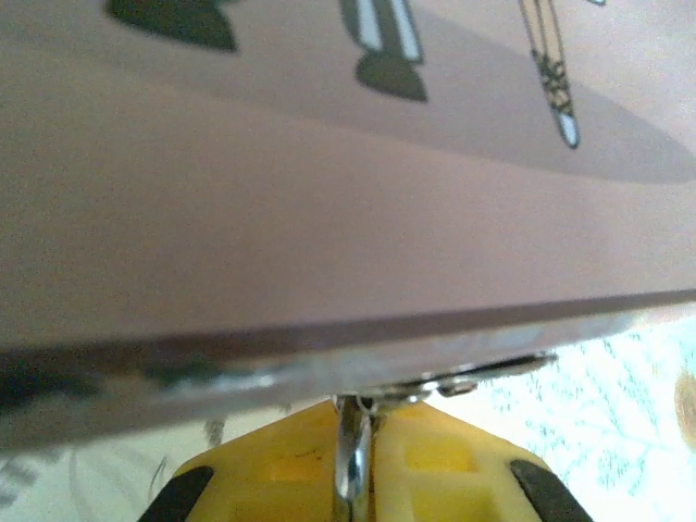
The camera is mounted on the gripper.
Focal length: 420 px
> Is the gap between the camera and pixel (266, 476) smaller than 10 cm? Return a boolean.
True
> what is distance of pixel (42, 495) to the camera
8.0 cm.
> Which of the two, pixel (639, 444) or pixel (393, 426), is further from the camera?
Pixel (639, 444).
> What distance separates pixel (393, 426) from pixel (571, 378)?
14.1 cm.
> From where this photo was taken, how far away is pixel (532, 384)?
16.7 cm.
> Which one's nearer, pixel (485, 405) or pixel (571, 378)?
Pixel (485, 405).
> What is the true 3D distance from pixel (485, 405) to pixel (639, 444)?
11.1 cm.
